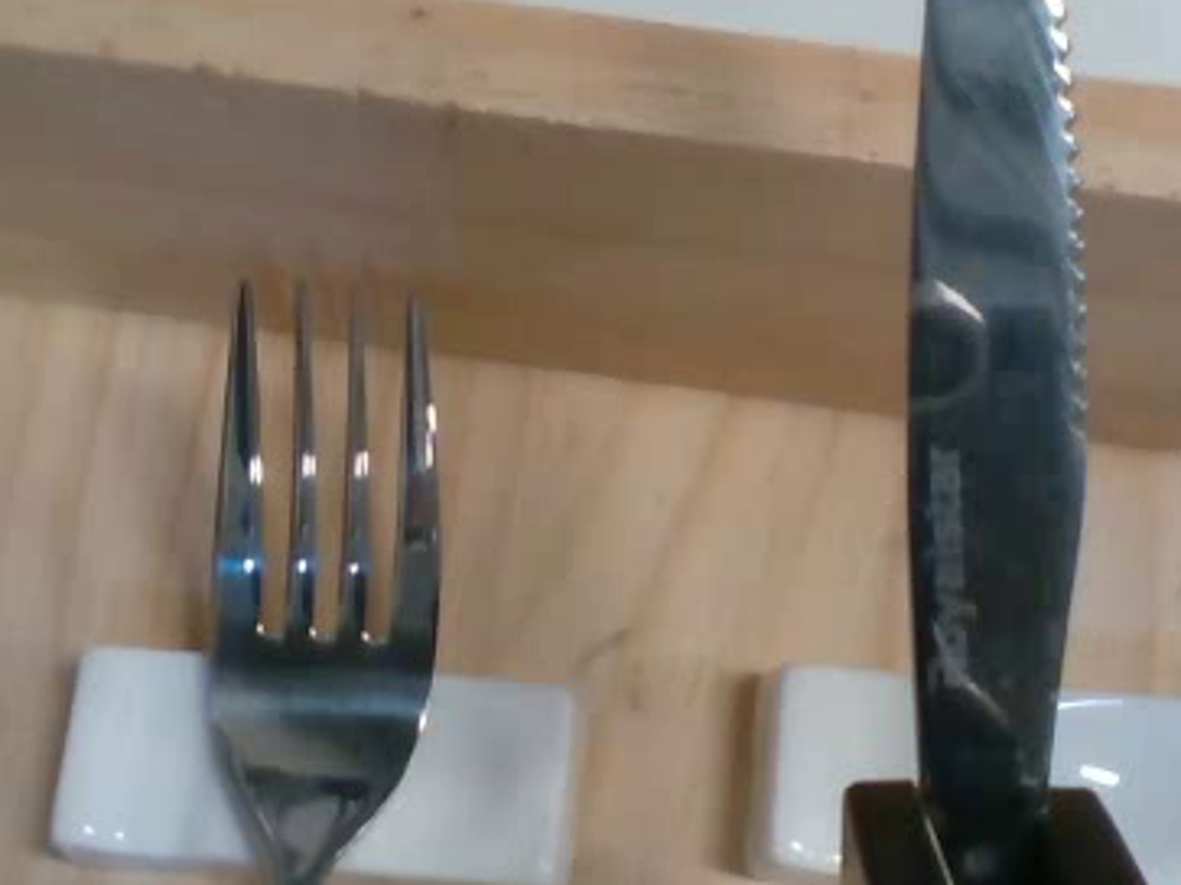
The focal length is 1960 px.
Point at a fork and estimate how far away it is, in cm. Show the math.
Position in the image: (323, 658)
Endpoints: (212, 747), (410, 759)
Size in the image = sqrt((410 - 212)**2 + (759 - 747)**2) = 198 px
Actual size ~ 2.8 cm
Distance = focal length * actual size / size in the image = 1960 * 2.8 / 198 = 27.7 cm
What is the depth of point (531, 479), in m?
0.316
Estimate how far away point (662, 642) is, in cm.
30.9
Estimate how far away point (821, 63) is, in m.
0.237
